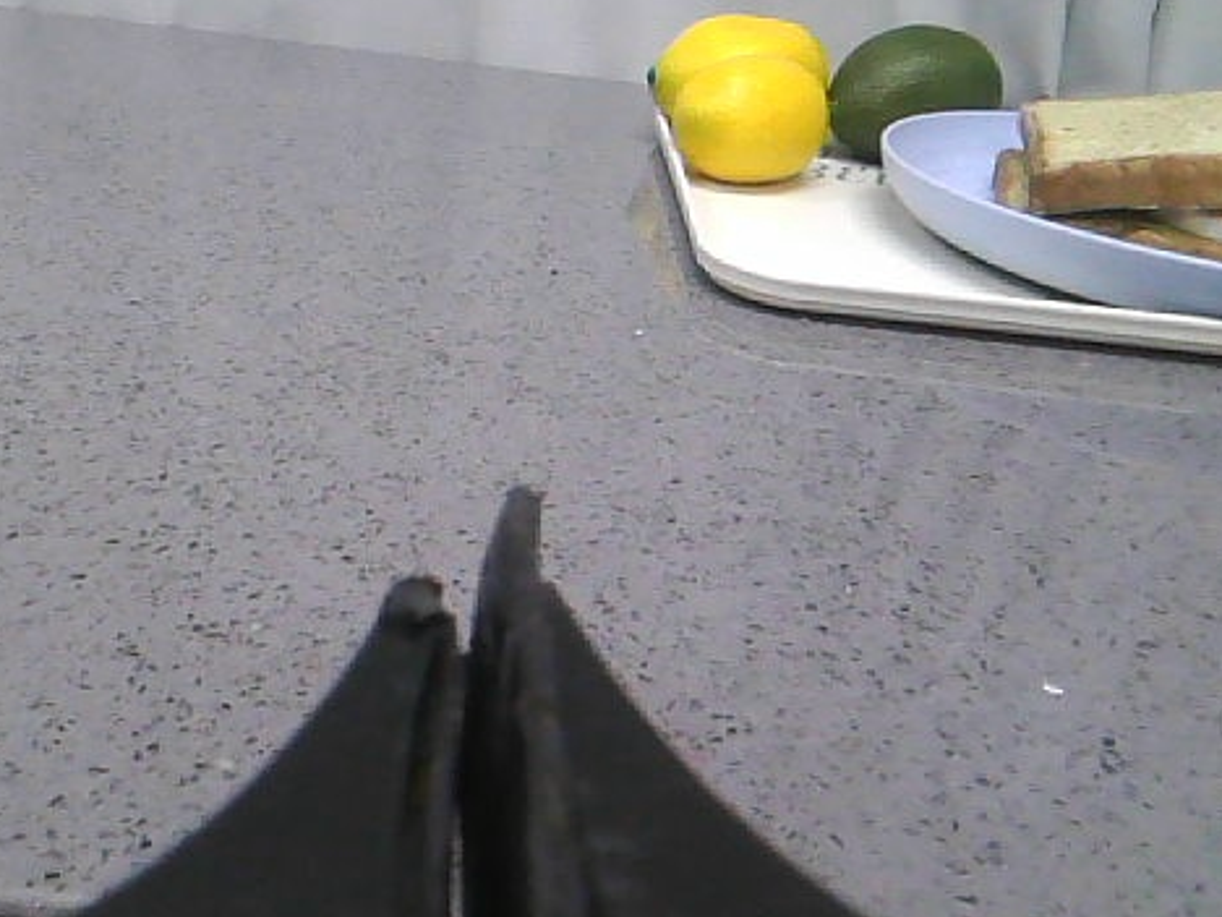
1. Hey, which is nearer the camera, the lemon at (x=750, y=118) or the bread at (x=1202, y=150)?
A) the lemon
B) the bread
B)
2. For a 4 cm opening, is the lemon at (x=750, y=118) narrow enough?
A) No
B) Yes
A)
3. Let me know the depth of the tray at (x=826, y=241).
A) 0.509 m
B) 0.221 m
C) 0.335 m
A)
